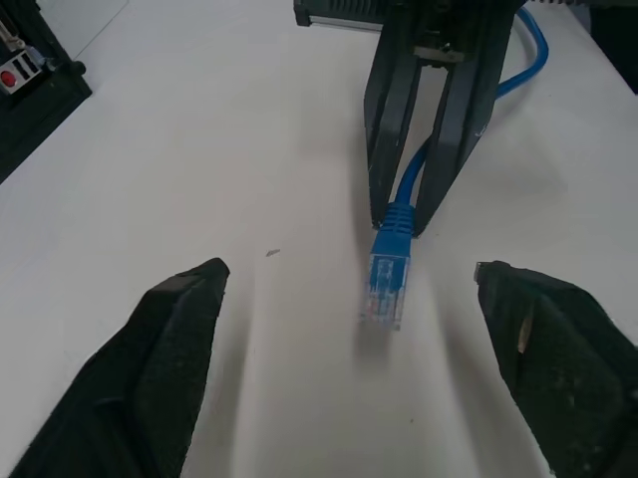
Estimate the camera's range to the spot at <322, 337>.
Depth: 0.136 m.
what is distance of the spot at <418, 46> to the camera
Somewhere near 0.123 m.
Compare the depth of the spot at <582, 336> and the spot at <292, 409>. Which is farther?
The spot at <292, 409>, I'd say.
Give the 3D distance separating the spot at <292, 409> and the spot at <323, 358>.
Somewhere around 0.019 m.
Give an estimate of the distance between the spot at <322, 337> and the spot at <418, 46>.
roughly 0.101 m
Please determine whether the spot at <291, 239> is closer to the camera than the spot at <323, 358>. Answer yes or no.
no
